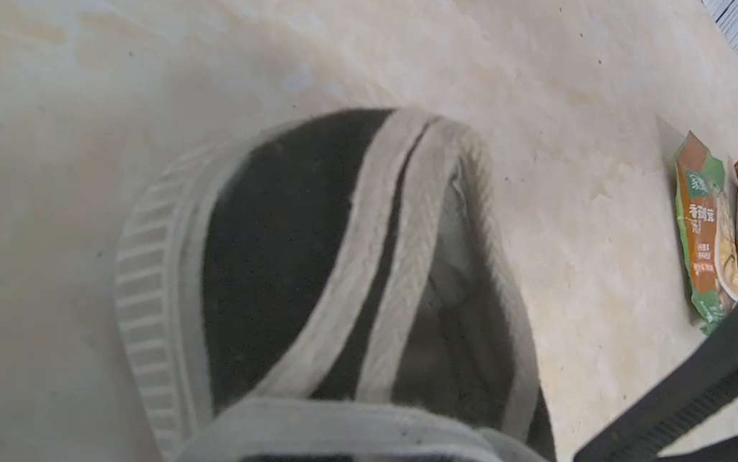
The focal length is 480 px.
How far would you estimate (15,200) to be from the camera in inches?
5.00

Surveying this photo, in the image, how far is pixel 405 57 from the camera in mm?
200

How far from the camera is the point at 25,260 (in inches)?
4.94

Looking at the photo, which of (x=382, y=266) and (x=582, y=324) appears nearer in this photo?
(x=382, y=266)

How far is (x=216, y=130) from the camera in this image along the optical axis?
0.153m

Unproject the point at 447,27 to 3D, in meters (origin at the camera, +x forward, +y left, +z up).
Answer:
(0.219, -0.038, 0.086)

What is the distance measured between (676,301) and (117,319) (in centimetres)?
32.7

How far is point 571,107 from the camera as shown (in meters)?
0.269

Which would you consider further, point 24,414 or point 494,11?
point 494,11

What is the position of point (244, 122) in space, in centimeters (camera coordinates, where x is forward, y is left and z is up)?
(15.8, 3.4, 3.0)

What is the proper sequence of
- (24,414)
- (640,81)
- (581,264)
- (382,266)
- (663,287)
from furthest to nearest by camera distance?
(640,81), (663,287), (581,264), (24,414), (382,266)

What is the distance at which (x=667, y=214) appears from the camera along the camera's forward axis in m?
0.321

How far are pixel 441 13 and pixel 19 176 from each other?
0.531 ft

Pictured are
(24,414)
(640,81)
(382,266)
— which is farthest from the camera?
(640,81)

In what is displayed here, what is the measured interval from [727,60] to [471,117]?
494 mm

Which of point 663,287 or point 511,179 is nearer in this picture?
point 511,179

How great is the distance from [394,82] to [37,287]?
0.125 meters

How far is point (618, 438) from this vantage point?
0.270ft

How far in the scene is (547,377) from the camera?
212 millimetres

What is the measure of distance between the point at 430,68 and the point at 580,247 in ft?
0.399

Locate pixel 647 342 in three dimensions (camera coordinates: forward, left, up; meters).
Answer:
(0.270, -0.175, -0.066)

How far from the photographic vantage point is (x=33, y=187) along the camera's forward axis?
12.9cm

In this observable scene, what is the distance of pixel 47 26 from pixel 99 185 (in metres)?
0.036
